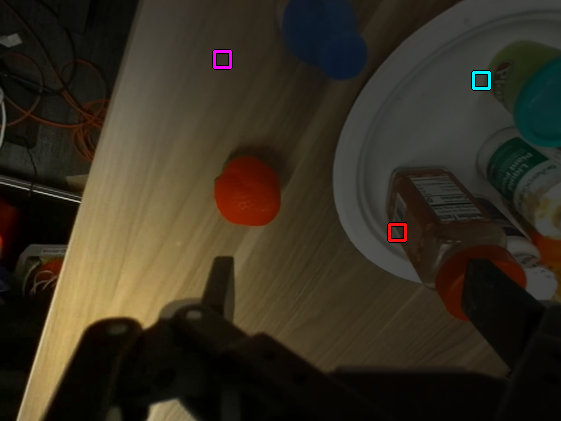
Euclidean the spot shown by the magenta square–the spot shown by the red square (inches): 6.3
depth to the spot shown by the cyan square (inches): 10.9
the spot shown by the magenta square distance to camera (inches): 10.0
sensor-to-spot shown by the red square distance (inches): 11.7
